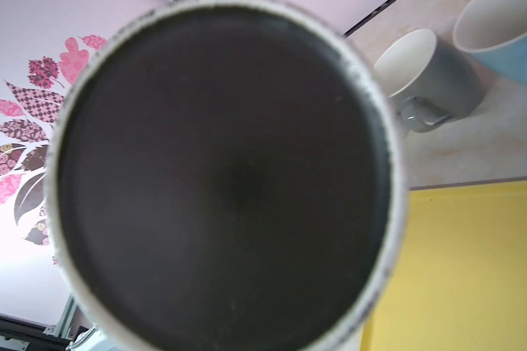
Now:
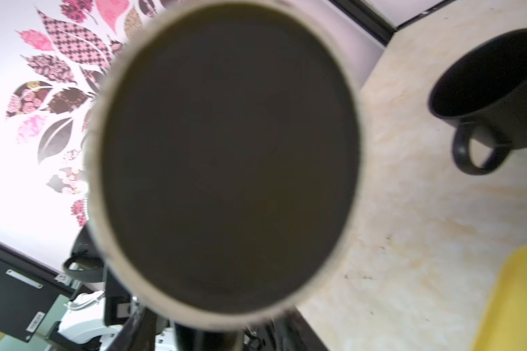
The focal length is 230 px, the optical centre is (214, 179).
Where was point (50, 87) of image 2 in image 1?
[23, 147]
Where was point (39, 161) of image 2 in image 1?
[16, 218]
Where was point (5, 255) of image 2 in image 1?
out of view
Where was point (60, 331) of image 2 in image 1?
out of view
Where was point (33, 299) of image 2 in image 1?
out of view
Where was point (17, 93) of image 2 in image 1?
out of view
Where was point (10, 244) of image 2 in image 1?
out of view
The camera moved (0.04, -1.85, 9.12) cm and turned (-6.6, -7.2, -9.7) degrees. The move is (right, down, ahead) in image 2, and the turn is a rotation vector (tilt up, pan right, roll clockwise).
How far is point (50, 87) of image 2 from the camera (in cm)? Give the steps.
In image 1: (23, 147)
Lens distortion: small, but non-square pixels can throw off triangulation
Estimated depth ≈ 59.6 cm
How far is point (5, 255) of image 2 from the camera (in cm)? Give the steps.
In image 1: out of view, so can't triangulate
Estimated depth ≈ 61.8 cm
